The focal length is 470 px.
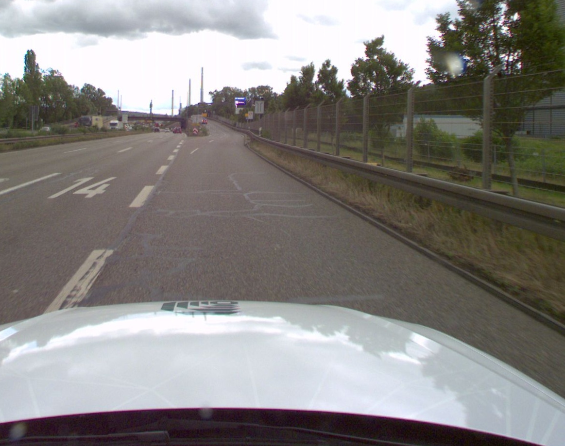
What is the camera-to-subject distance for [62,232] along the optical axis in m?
6.31

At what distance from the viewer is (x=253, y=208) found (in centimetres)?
840

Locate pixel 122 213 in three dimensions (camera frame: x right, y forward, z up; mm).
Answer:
(-2662, 7644, 112)

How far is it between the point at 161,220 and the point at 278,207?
224 cm

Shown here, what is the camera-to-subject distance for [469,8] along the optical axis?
457 inches

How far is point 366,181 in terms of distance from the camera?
10128 mm

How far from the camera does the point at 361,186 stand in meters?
10.3

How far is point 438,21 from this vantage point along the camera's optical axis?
447 inches

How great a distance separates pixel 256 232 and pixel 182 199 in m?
3.16

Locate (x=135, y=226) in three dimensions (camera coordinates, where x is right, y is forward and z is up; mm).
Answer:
(-2165, 6782, -72)

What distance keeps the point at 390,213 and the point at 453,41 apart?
568 cm

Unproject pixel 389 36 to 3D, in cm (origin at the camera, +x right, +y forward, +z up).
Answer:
(396, 1768, 686)

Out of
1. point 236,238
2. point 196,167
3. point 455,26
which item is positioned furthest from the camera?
point 196,167

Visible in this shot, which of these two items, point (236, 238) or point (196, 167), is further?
point (196, 167)

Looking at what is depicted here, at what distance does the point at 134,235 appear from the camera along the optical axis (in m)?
6.31

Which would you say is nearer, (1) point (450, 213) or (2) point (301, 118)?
(1) point (450, 213)

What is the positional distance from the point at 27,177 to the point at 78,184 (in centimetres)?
267

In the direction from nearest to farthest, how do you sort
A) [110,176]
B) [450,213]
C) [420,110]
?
1. [450,213]
2. [420,110]
3. [110,176]

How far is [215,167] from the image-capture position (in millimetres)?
16486

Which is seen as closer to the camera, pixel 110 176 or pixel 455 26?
pixel 455 26

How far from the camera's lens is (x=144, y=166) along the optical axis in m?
16.4

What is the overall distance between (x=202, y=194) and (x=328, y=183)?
122 inches

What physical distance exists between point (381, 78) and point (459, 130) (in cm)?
1085
